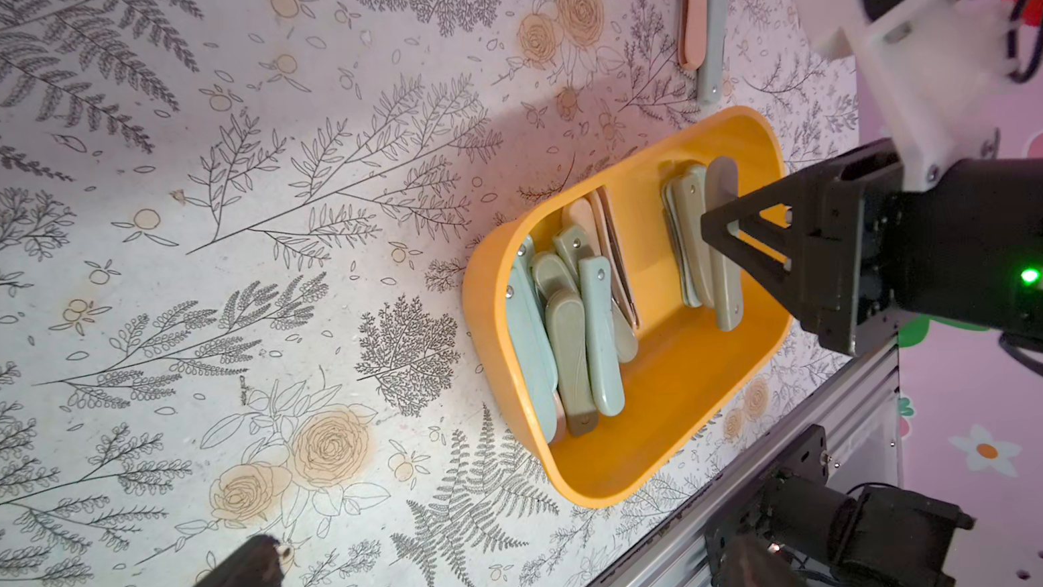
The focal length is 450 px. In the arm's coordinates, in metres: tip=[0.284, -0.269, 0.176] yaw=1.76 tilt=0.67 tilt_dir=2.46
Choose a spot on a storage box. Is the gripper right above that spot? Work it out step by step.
Storage box: at (692, 364)
Spot straight below the gripper: (347, 384)
Offset right in the picture ≈ 0.234 m
Offset up in the picture ≈ -0.009 m, after correcting for the viewing angle (in raw pixels, the point is above the landing spot)
Picture right, in the arm's axes = (cos(yaw), sin(yaw)) = (cos(1.76), sin(1.76)) = (-0.188, 0.982)
Picture up, in the arm's axes = (-sin(yaw), cos(yaw)) = (-0.982, -0.188)
Move = offset right * picture right + offset up * picture up = 0.234 * (-0.188, 0.982) + (-0.009) * (-0.982, -0.188) = (-0.035, 0.231) m
Target = tip + move = (0.284, -0.269) + (-0.035, 0.231) = (0.249, -0.038) m
Distance to move = sqrt((-0.035)^2 + 0.231^2) = 0.234 m
Lined up (within 0.02 m)? 0.234 >= 0.02, so no
